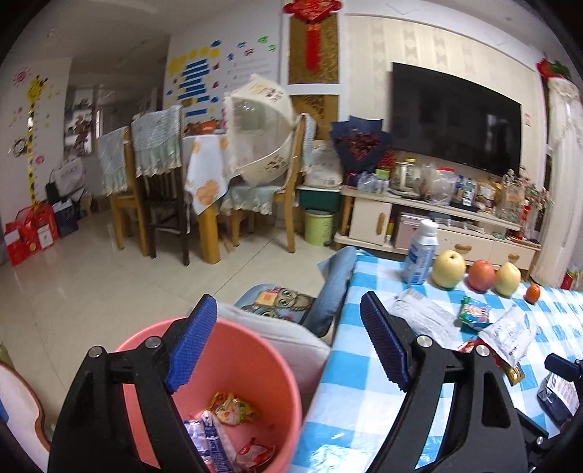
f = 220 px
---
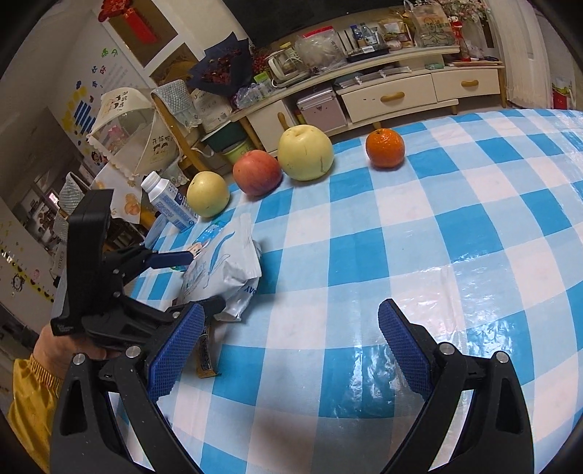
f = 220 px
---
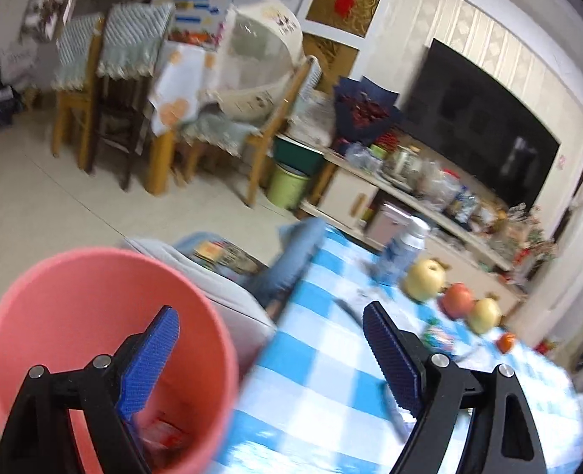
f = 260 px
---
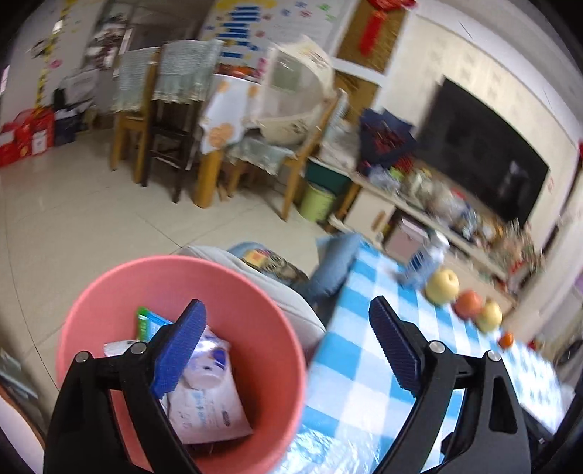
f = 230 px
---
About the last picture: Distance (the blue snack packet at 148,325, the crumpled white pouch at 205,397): 0.10 metres
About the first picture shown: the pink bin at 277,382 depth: 0.19 metres
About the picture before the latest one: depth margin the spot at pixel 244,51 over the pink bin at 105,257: 0.86 metres
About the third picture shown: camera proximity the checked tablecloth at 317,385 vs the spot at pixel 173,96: the checked tablecloth at 317,385
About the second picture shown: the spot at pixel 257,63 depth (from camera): 1.06 metres
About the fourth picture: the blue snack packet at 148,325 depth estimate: 0.21 metres
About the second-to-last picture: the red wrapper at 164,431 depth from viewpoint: 0.21 metres
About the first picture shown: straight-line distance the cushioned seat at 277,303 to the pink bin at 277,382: 0.46 metres
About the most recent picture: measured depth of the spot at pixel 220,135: 1.07 metres
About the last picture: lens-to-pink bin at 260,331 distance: 0.22 metres
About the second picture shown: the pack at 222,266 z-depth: 0.19 metres
